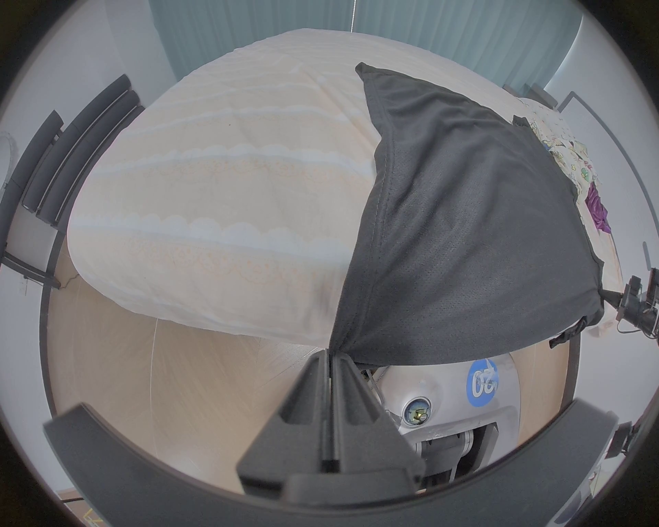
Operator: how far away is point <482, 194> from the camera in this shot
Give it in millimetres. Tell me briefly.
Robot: Point <482, 194> lies at roughly 120 millimeters from the camera.
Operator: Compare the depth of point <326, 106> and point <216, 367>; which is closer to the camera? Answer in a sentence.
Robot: Comparing point <326, 106> and point <216, 367>, the smaller distance from the camera belongs to point <326, 106>.
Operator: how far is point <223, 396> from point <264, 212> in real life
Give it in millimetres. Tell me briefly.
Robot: Between point <264, 212> and point <223, 396>, the distance is 600 millimeters.
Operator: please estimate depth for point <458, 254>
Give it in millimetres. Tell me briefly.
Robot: The range from the camera to point <458, 254> is 106 millimeters.
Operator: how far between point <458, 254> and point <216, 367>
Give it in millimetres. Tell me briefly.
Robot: Point <458, 254> and point <216, 367> are 646 millimeters apart.
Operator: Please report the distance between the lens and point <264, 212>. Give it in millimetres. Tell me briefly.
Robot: The image puts point <264, 212> at a depth of 109 millimeters.
